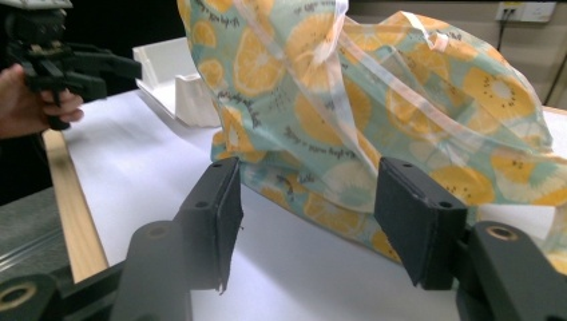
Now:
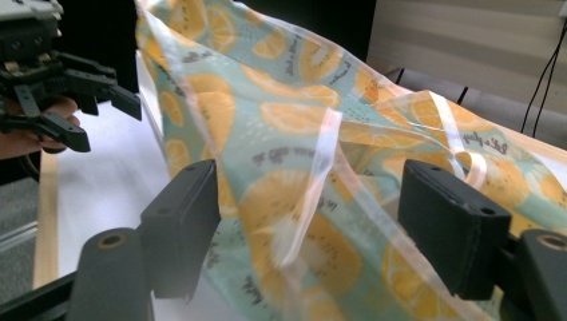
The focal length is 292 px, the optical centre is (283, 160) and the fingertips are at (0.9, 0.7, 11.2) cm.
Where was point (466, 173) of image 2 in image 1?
[433, 43]
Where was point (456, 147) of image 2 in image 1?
[427, 35]
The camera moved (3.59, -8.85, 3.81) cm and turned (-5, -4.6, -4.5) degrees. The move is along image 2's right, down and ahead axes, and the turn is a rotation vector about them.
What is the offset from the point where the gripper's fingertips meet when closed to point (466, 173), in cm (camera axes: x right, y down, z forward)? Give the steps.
Same point in image 1: (433, 43)
Lens distortion: small
With the camera's turn undone = (433, 43) rotated by (5, 4.6, 4.5) degrees = (482, 20)
Shift in y = 20 - 173 = -153 px
Pixels from centre = 20 - 160 = -140 px
Depth = (focal length · move down - pixels from centre · move ahead) / shift = (292 · (-8.85) - (-140) · 3.81) / (-153) = (-2584.2 - (-533.4)) / (-153) = -2050.8 / (-153) = 13.4 cm
Right of the camera = (x - centre x) · depth / focal length = (466 - 283) · 13.4 / 292 = 8.4 cm
Down from the camera = (y - centre y) · depth / focal length = (173 - 160) · 13.4 / 292 = 0.6 cm
Offset = (right, down, depth) - fingertips = (8.4, 0.6, 13.4) - (0.9, 0.7, 11.2) = (7.5, -0.1, 2.2) cm
Between the fingers? no
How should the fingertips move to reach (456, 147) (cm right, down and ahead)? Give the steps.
Same point in image 1: (427, 35)
Lens distortion: small
With the camera's turn undone = (427, 35) rotated by (5, 4.6, 4.5) degrees = (476, 11)
Shift in y = 11 - 147 = -136 px
Pixels from centre = 11 - 160 = -149 px
Depth = (focal length · move down - pixels from centre · move ahead) / shift = (292 · (-8.85) - (-149) · 3.81) / (-136) = (-2584.2 - (-567.69)) / (-136) = -2016.51 / (-136) = 14.8 cm
Right of the camera = (x - centre x) · depth / focal length = (456 - 283) · 14.8 / 292 = 8.8 cm
Down from the camera = (y - centre y) · depth / focal length = (147 - 160) · 14.8 / 292 = -0.7 cm
Offset = (right, down, depth) - fingertips = (8.8, -0.7, 14.8) - (0.9, 0.7, 11.2) = (7.9, -1.4, 3.6) cm
Between the fingers? no
